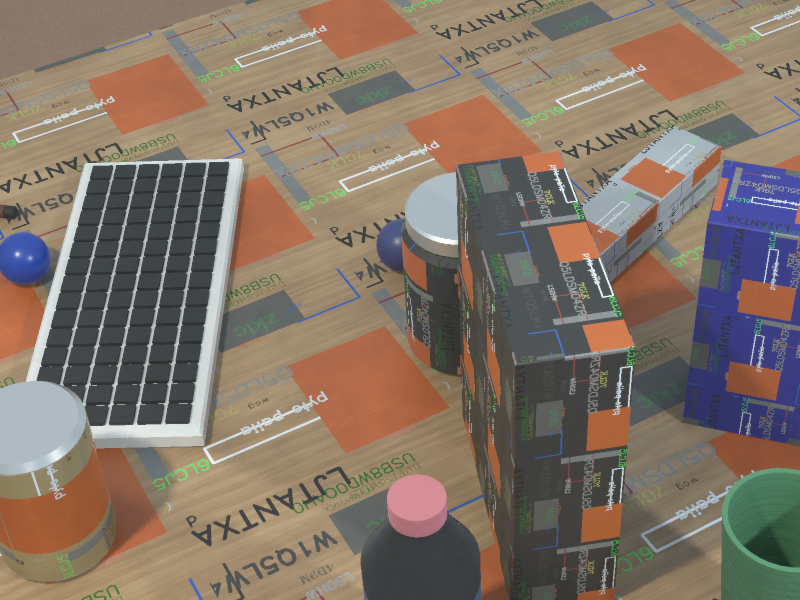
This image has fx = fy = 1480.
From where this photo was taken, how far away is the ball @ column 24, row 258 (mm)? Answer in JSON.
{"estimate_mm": 1095}
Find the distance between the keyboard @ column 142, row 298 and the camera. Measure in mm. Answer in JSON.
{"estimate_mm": 1079}
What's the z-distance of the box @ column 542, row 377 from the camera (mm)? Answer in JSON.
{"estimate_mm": 745}
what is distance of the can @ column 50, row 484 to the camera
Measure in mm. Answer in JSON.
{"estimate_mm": 857}
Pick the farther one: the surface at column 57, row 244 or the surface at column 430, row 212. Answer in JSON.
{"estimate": "surface at column 57, row 244"}
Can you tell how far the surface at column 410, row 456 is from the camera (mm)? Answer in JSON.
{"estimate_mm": 979}
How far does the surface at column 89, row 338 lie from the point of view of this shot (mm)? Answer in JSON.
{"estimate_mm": 1051}
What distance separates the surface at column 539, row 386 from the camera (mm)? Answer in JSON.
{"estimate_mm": 749}
